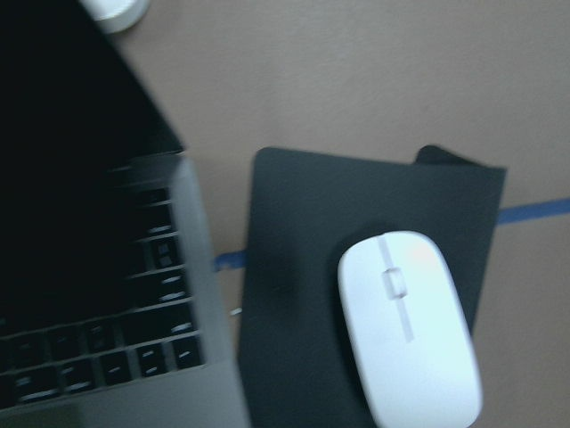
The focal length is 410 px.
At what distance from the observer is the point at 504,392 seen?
0.809 feet

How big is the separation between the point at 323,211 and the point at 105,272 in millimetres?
127

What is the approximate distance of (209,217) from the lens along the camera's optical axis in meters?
0.24

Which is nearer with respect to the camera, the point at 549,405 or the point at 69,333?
the point at 69,333

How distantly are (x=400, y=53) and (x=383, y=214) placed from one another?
4.04 inches

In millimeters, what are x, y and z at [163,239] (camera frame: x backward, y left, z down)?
(-230, 68, 13)

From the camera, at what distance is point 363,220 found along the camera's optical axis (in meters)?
0.25

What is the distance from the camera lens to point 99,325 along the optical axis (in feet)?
0.73

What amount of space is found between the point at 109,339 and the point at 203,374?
2.13 inches

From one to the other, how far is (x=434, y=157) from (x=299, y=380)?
155 millimetres

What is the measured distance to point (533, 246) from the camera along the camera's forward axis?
0.839 ft

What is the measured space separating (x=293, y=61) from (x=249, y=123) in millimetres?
48

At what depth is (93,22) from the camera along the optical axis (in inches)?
4.08

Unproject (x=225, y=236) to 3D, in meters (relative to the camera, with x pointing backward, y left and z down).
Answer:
(-0.240, 0.035, 0.012)

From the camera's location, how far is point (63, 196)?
0.23m

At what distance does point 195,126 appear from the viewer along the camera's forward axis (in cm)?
24.5

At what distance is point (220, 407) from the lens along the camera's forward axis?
22.6 centimetres

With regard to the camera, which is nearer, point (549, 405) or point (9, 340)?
point (9, 340)

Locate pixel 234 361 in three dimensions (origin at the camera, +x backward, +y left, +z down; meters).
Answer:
(-0.233, 0.029, 0.082)

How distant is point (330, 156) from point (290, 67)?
60 millimetres

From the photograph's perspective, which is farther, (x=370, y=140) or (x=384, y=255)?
(x=370, y=140)
